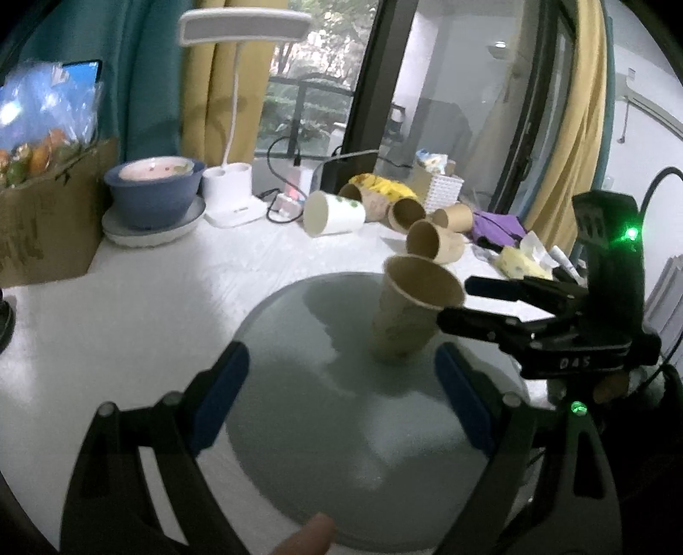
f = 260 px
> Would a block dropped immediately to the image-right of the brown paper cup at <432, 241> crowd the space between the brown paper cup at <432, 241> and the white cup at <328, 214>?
no
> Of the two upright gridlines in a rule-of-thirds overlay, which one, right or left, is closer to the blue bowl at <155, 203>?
left
